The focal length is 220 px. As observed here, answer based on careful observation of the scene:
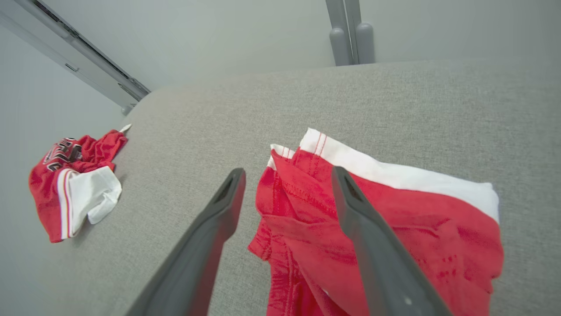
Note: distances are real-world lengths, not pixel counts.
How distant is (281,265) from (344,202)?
3.60 inches

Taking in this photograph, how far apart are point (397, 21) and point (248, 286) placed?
0.603 meters

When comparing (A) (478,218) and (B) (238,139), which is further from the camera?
(B) (238,139)

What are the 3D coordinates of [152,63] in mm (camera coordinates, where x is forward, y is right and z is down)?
(916, -551, -404)

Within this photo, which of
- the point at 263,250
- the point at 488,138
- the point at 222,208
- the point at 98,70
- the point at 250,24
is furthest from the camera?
the point at 98,70

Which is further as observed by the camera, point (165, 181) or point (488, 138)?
point (165, 181)

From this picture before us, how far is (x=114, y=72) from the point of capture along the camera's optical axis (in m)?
0.993

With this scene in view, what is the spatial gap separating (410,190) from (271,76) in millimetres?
290

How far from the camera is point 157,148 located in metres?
0.376

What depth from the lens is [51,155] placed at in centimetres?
38.5

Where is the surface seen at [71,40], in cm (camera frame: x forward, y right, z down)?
(80.6, -82.3, -45.9)

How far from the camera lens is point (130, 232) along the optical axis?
0.304 m

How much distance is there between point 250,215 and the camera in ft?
0.764

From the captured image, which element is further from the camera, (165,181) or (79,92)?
(79,92)

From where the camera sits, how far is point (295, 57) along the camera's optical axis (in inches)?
26.63

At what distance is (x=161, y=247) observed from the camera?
26.8cm

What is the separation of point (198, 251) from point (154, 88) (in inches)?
49.35

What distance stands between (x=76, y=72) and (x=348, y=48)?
90.7 cm

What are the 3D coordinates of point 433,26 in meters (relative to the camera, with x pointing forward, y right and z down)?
(0.472, 0.345, -0.293)

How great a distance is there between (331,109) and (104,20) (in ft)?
3.190

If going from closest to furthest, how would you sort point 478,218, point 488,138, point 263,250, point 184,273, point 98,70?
point 184,273, point 478,218, point 263,250, point 488,138, point 98,70

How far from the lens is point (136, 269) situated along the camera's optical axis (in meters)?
0.270

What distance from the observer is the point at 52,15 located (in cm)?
79.2
